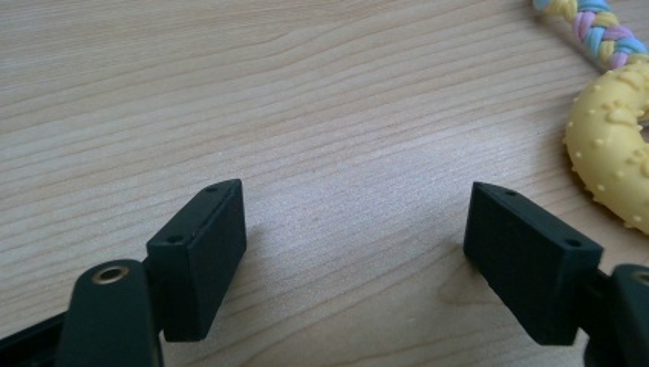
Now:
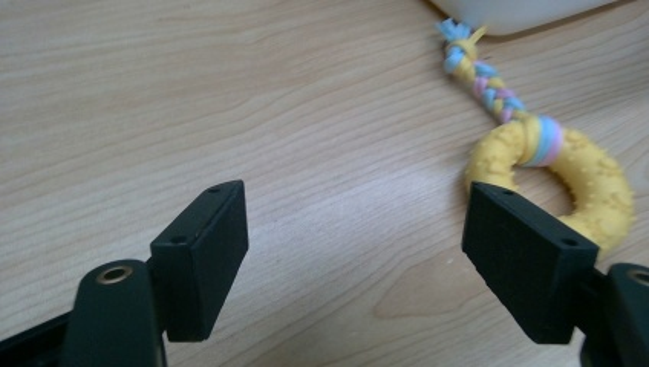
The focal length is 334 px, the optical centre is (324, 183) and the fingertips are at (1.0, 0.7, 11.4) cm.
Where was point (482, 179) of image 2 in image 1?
[595, 133]
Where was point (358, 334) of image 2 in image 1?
[418, 321]
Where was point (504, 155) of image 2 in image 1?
[630, 101]
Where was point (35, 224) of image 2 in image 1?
[30, 154]
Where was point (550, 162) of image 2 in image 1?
out of view
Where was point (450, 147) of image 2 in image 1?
[539, 99]
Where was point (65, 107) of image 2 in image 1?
[77, 31]
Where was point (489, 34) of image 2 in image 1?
out of view
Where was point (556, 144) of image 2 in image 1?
out of view
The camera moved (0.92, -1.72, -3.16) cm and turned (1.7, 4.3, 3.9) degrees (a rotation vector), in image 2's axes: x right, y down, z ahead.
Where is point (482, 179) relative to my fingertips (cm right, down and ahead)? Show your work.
Match in image 1: (595, 133)
Lens distortion: small
Corrected for the turn = (595, 133) rotated by (-1.7, -4.3, -3.9) degrees = (551, 129)
Disparity in x = 551 - 482 = 69 px
Pixels from centre = 551 - 324 = 227 px
Depth = (focal length · move right - pixels from centre · move ahead) / disparity = (334 · 0.92 - 227 · (-3.16)) / 69 = (307.28 - (-717.32)) / 69 = 1024.6 / 69 = 14.8 cm
Right of the camera = (x - centre x) · depth / focal length = (482 - 324) · 14.8 / 334 = 7.0 cm
Down from the camera = (y - centre y) · depth / focal length = (179 - 183) · 14.8 / 334 = -0.2 cm
From the fingertips = (right, down, depth) - fingertips = (7.0, -0.2, 14.8) - (1.0, 0.7, 11.4) = (6.0, -0.9, 3.4) cm
Would the fingertips close on that exact spot? no
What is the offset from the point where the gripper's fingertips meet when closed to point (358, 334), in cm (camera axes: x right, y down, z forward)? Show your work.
Match in image 1: (418, 321)
Lens distortion: small
Corrected for the turn = (418, 321) rotated by (-1.7, -4.3, -3.9) degrees = (402, 324)
Disparity in x = 402 - 358 = 44 px
Pixels from centre = 402 - 324 = 78 px
Depth = (focal length · move right - pixels from centre · move ahead) / disparity = (334 · 0.92 - 78 · (-3.16)) / 44 = (307.28 - (-246.48)) / 44 = 553.76 / 44 = 12.6 cm
Right of the camera = (x - centre x) · depth / focal length = (358 - 324) · 12.6 / 334 = 1.3 cm
Down from the camera = (y - centre y) · depth / focal length = (334 - 183) · 12.6 / 334 = 5.7 cm
From the fingertips = (right, down, depth) - fingertips = (1.3, 5.7, 12.6) - (1.0, 0.7, 11.4) = (0.3, 5.0, 1.2) cm
Would the fingertips close on that exact spot? no
